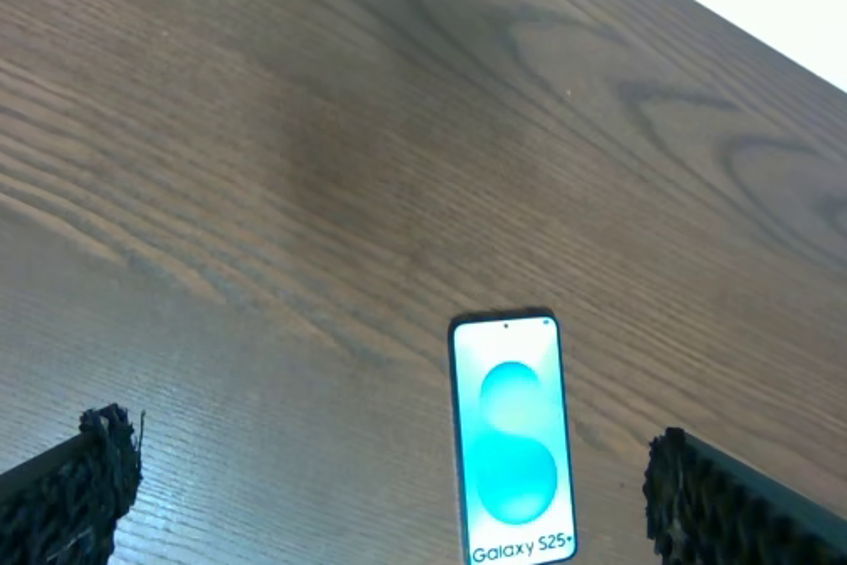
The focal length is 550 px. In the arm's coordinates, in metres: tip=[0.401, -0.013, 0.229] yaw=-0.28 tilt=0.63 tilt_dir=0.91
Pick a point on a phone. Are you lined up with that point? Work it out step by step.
Phone: pixel (509, 384)
Where the gripper would land if lowered straight down: (281, 374)
Error right in the picture ≈ 0.143 m
Error up in the picture ≈ -0.007 m
Picture right, in the arm's axes = (cos(yaw), sin(yaw)) = (cos(-0.28), sin(-0.28)) = (0.961, -0.276)
Picture up, in the arm's axes = (-sin(yaw), cos(yaw)) = (0.276, 0.961)
Move = error right × picture right + error up × picture up = 0.143 × (0.961, -0.276) + (-0.007) × (0.276, 0.961) = (0.135, -0.046) m
New position = tip + move = (0.401, -0.013) + (0.135, -0.046) = (0.536, -0.059) m
Distance to move = √(0.135² + (-0.046)²) = 0.143 m
Lined up (within 0.02 m)? 0.143 ≥ 0.02, so no
